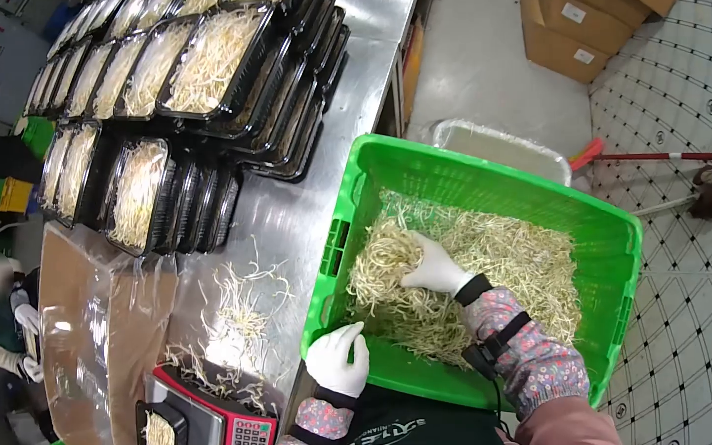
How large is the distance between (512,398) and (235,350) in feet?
1.75

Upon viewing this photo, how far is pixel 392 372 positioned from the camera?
0.47 m

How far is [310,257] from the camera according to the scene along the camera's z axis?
575mm

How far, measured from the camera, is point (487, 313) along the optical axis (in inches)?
15.84

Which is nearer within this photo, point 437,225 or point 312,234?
point 312,234

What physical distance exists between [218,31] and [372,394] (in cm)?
74.3

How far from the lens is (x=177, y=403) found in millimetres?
467

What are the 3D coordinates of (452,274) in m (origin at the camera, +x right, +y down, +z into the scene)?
(0.156, 0.082, 0.466)

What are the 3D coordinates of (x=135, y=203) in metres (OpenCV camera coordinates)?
(-0.334, -0.035, 0.373)

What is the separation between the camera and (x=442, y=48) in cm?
148.7

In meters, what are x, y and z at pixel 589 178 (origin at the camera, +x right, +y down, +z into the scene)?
(1.294, -0.267, 1.305)

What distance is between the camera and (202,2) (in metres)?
0.35

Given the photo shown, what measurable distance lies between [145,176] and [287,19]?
313 millimetres

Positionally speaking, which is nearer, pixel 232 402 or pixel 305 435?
pixel 305 435

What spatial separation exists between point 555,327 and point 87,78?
1.11 meters

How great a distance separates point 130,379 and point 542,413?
0.74m

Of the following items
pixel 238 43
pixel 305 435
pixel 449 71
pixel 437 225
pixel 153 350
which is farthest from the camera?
pixel 449 71

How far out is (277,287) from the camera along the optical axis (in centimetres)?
57.0

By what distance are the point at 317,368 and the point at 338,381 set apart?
0.04m

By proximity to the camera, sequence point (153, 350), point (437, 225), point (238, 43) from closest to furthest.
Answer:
1. point (238, 43)
2. point (153, 350)
3. point (437, 225)

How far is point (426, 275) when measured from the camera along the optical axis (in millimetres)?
481

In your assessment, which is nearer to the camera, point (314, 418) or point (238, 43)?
point (238, 43)

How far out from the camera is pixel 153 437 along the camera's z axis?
39.5cm
